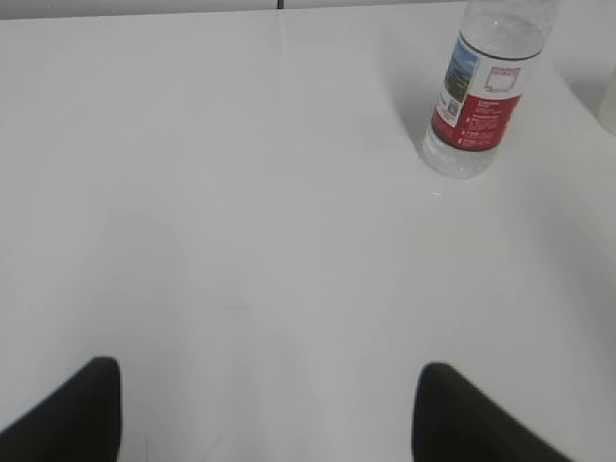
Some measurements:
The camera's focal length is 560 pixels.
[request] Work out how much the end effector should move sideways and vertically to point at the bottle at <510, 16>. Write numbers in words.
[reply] right by sixteen centimetres, up by seven centimetres
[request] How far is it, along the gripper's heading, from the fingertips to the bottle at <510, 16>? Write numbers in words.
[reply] thirty-one centimetres
